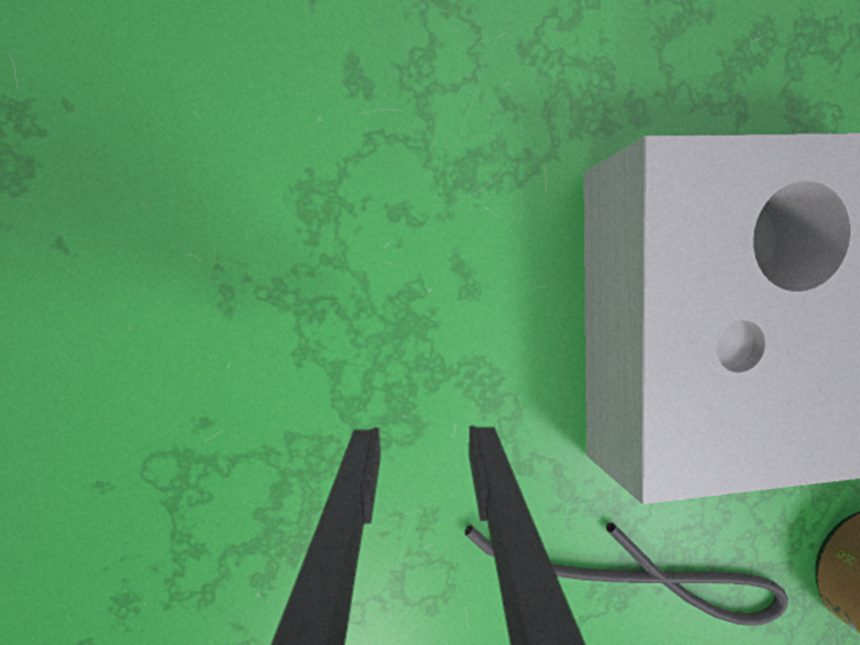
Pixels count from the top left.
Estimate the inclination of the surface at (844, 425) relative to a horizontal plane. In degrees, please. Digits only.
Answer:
0
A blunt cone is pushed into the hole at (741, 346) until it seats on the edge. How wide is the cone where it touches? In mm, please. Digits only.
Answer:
25
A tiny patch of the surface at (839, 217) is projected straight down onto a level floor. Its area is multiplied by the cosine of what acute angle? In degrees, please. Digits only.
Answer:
90
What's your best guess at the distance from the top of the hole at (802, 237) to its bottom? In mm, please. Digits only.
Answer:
34
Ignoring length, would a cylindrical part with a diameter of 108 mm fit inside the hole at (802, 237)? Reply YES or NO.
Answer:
NO.
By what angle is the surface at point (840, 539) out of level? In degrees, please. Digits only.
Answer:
88
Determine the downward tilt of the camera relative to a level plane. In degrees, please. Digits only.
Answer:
82
